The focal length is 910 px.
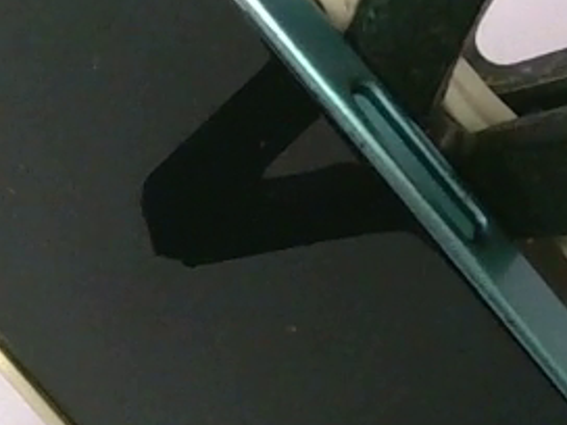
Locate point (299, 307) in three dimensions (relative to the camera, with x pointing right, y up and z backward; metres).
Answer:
(0.002, -0.010, -0.093)

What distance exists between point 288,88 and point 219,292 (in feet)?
0.092

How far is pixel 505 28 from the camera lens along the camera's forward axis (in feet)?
1.608

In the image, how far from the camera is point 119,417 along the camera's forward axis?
121mm

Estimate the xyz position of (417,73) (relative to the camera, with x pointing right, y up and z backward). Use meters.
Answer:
(0.012, 0.013, -0.080)

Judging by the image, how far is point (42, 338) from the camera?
0.395 feet

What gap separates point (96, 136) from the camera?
9.5 centimetres

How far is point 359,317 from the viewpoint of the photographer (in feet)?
0.295

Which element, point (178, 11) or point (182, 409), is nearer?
point (178, 11)

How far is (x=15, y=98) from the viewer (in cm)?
9.7

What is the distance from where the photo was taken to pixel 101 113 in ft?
0.304

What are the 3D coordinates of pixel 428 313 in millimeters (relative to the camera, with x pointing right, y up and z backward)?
(14, -9, -85)

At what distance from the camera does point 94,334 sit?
11.4 centimetres

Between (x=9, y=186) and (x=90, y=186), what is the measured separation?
13 millimetres

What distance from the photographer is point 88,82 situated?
91 millimetres

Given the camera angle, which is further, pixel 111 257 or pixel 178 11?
pixel 111 257

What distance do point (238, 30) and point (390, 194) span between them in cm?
2.0

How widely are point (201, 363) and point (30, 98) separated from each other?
36mm
